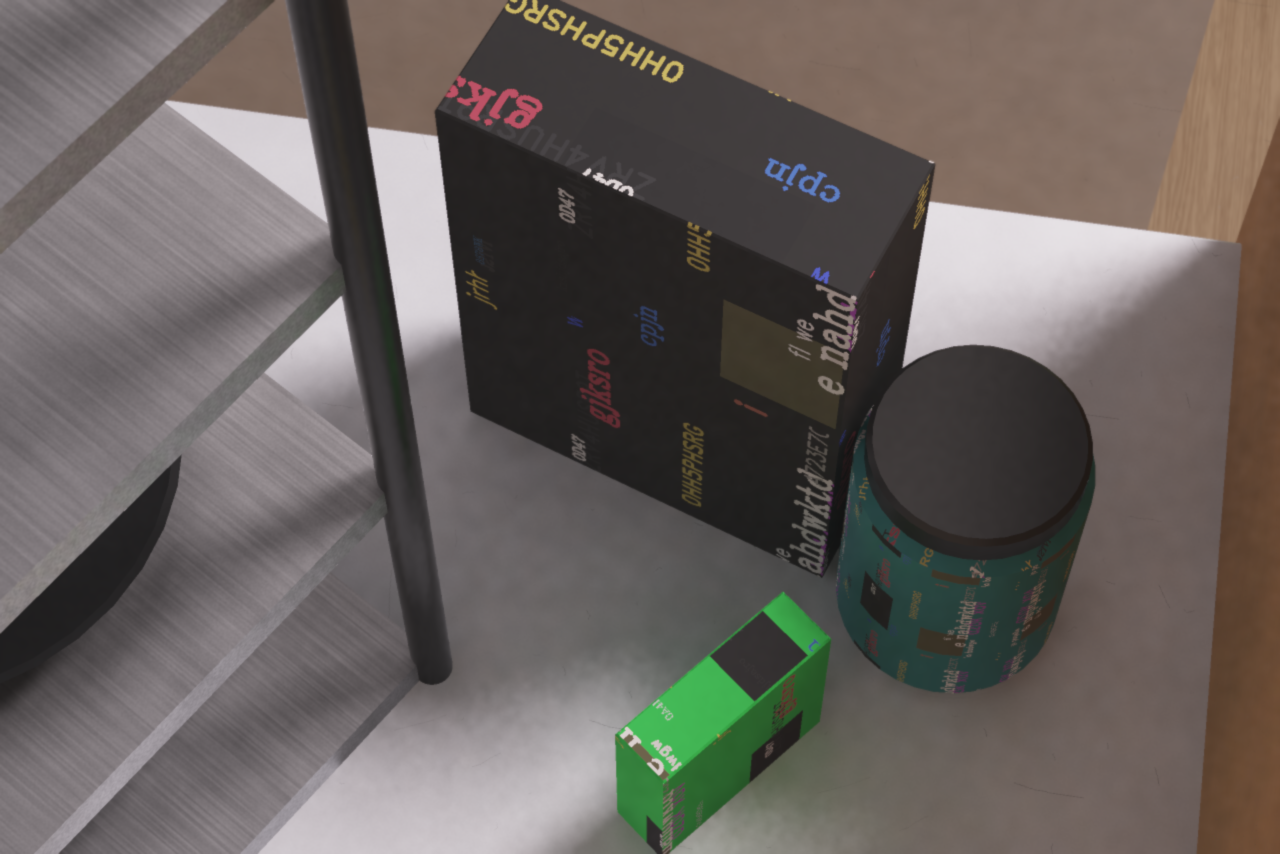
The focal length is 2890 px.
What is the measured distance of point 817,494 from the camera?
3.425ft

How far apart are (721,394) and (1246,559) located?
0.646ft

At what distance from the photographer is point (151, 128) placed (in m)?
0.833

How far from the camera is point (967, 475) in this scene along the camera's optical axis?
978 millimetres

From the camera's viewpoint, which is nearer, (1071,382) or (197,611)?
(197,611)

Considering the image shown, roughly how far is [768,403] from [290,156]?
0.286 meters

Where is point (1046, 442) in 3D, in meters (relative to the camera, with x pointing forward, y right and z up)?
(0.984, 0.138, -0.005)

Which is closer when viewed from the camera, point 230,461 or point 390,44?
point 230,461

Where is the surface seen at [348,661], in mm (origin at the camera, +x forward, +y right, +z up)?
(1072, -108, -87)

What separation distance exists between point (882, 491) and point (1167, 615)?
174 mm

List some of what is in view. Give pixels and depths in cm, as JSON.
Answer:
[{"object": "box", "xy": [721, 724], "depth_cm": 99.1}]

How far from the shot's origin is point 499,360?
3.553 feet

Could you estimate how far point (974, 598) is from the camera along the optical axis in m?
0.998

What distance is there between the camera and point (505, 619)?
1096 mm

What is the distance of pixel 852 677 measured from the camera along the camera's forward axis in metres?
1.085

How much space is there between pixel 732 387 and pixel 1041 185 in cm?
83.8

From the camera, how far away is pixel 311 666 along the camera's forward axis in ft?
3.515
